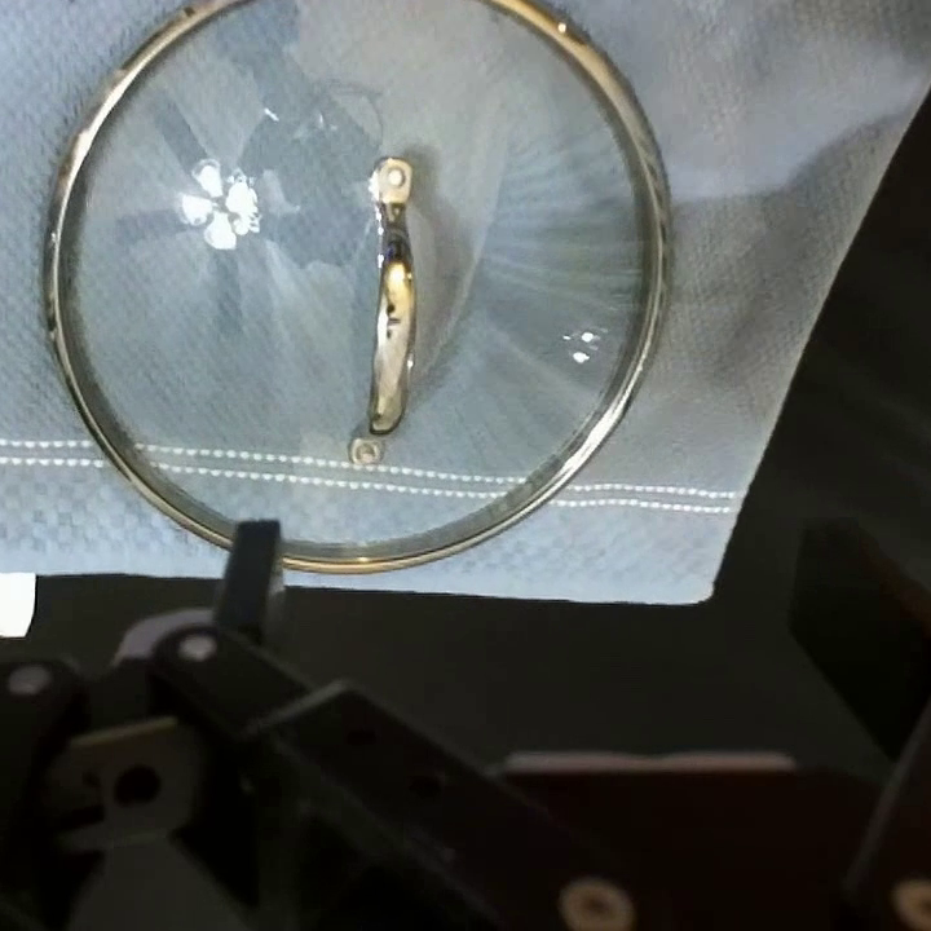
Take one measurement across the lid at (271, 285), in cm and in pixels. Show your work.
Actual size ≈ 25.7 cm
Opposite edges: (48, 285), (662, 285)
Size in pixels = 662 - 48 = 614 px
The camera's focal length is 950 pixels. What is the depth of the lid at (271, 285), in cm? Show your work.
Distance = focal length · actual size / size in pixels = 950 · 25.7 / 614 = 39.8 cm
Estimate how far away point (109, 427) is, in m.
0.400
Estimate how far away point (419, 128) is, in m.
0.374
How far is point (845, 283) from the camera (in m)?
0.440
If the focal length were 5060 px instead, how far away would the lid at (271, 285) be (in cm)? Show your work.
Distance = focal length · actual size / size in pixels = 5060 · 25.7 / 614 = 211.8 cm
